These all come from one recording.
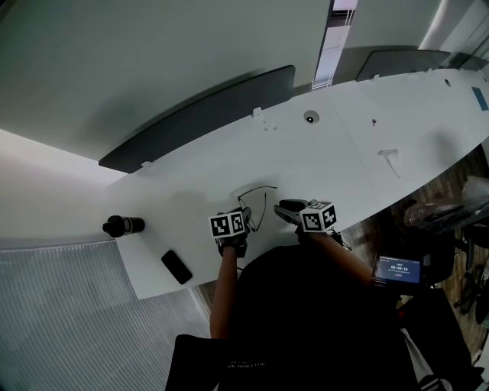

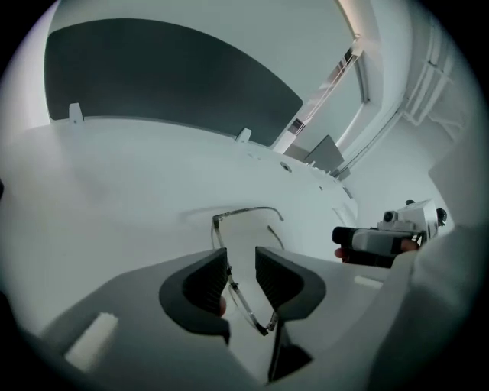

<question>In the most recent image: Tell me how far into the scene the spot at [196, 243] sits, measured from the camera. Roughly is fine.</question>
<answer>From where the picture was taken, the spot at [196, 243] is about 15 centimeters away.</answer>
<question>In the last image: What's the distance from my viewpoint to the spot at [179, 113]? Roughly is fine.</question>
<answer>The image puts the spot at [179, 113] at a depth of 26 centimeters.</answer>
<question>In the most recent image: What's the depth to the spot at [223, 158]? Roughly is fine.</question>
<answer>The spot at [223, 158] lies at roughly 30 centimeters from the camera.</answer>
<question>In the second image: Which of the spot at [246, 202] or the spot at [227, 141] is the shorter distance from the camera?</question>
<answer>Weighing the spot at [246, 202] against the spot at [227, 141] for camera distance, the nearer is the spot at [246, 202].</answer>
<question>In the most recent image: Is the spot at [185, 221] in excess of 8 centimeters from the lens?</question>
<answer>yes</answer>
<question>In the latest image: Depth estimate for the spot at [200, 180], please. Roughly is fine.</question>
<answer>Along the camera's viewing axis, the spot at [200, 180] is 22 centimeters out.</answer>
